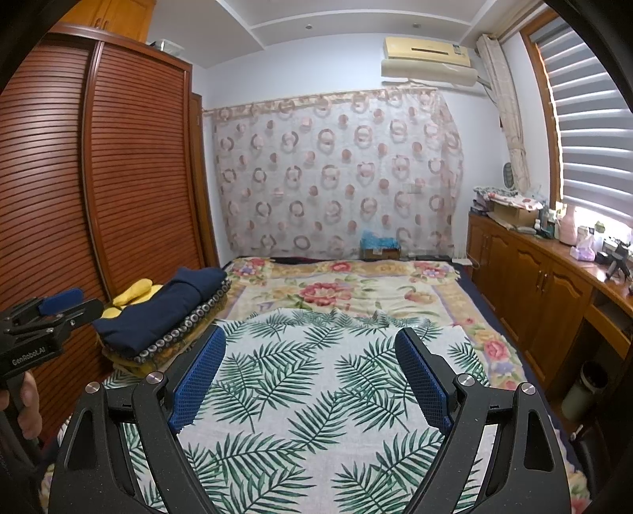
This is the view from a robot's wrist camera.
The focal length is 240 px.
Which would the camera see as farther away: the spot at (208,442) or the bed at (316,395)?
The bed at (316,395) lies farther out.
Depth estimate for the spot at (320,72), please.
Somewhere near 1697 mm.
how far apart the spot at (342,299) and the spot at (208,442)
941 mm or so.
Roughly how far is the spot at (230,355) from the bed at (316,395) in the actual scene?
Best guess: 189 mm.
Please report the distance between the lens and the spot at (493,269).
The spot at (493,269) sits about 1483 mm away.
